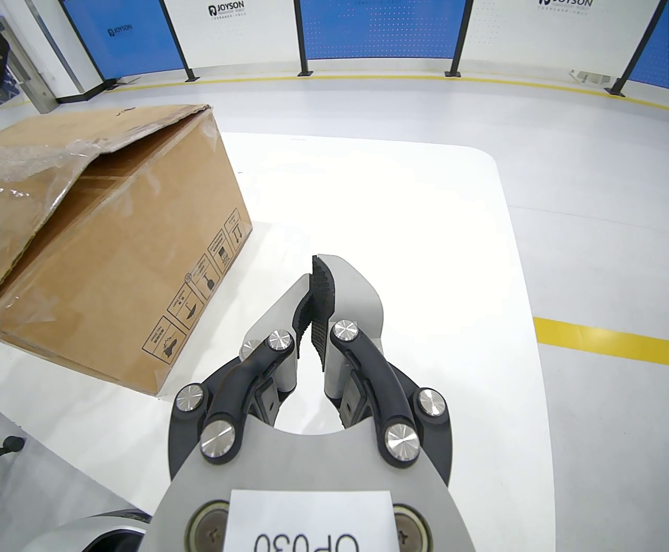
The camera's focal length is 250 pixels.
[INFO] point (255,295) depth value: 0.299 m
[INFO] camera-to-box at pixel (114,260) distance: 0.174 m
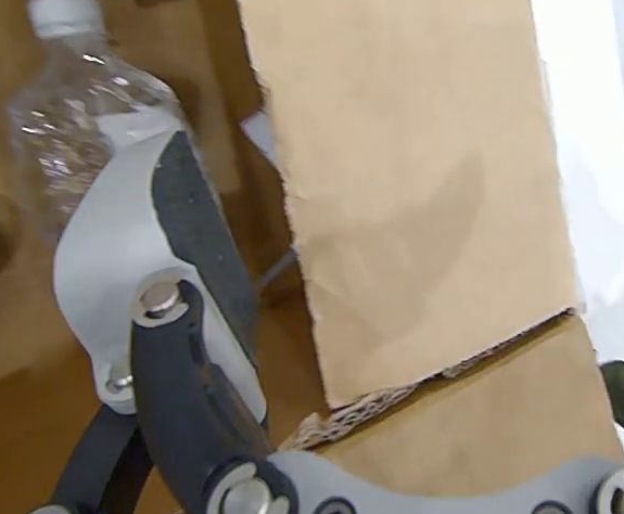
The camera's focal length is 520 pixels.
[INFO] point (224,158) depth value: 0.317 m
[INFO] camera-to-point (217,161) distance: 0.316 m
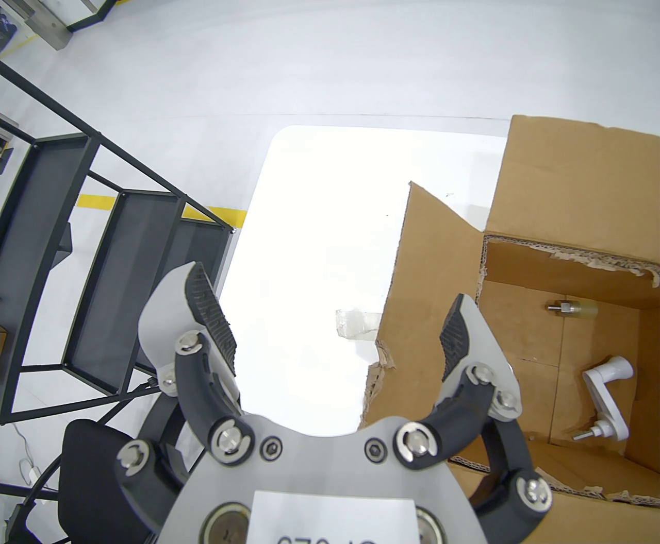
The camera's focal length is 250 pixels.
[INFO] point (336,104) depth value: 1.299 m
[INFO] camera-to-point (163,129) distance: 1.563 m
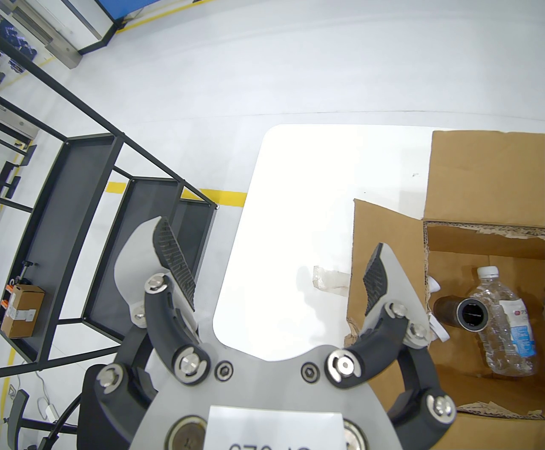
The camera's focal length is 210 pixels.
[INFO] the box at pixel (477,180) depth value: 0.245 m
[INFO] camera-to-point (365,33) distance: 1.363 m
